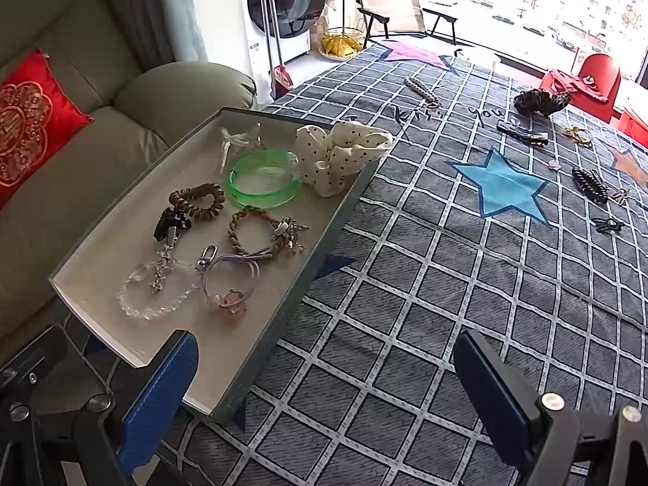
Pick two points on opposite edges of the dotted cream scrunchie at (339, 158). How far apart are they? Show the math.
Actual size ≈ 7.4 cm
Edge pixels: (302, 176), (362, 123)
Size in the image = √((362 − 302)² + (176 − 123)²) = 80 px
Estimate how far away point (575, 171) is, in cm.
33.1
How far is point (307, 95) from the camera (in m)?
0.446
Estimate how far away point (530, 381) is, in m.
0.193
